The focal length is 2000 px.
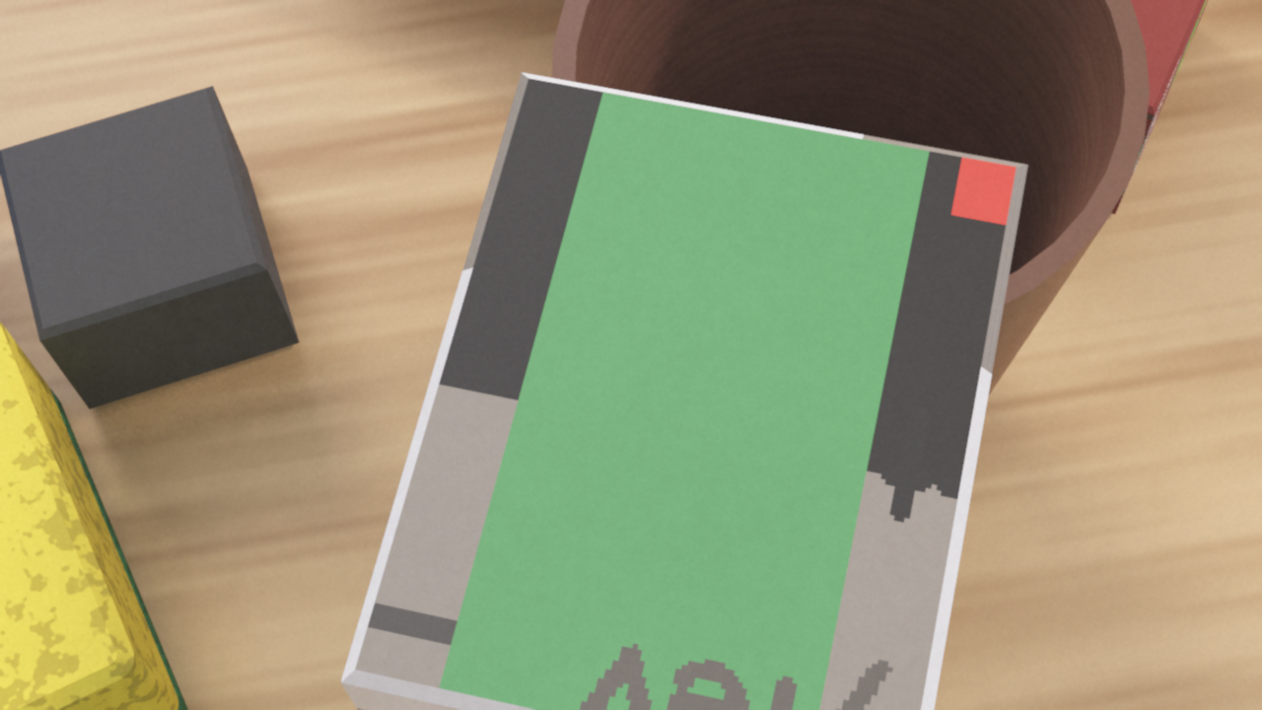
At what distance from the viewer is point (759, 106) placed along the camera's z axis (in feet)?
1.017

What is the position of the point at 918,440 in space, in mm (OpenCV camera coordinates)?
(18, 5, 127)

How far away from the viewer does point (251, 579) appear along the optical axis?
0.333 metres

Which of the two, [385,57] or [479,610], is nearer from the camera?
[479,610]

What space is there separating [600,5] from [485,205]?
0.426 feet

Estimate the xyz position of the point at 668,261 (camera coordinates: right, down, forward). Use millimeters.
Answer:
(3, -6, 133)

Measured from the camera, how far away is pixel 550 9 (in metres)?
0.378

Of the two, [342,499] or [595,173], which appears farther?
[342,499]

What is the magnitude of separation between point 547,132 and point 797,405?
0.086 feet

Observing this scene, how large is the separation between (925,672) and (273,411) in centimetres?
23.9

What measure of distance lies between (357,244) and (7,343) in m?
0.069

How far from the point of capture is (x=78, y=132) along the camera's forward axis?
0.334 meters

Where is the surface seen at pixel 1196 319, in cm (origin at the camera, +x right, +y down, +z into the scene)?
(9.8, -0.6, 34.7)

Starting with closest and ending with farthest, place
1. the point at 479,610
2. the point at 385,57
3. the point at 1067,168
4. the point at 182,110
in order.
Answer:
1. the point at 479,610
2. the point at 1067,168
3. the point at 182,110
4. the point at 385,57

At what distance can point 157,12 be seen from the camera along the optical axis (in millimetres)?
381

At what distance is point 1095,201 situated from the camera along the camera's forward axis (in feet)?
0.793

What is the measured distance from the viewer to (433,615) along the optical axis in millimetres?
123

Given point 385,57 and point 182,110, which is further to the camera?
point 385,57

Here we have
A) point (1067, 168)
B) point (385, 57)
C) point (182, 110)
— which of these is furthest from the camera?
point (385, 57)

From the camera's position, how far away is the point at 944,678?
0.323m

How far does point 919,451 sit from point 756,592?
14mm

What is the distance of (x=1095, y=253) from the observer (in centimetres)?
35.3
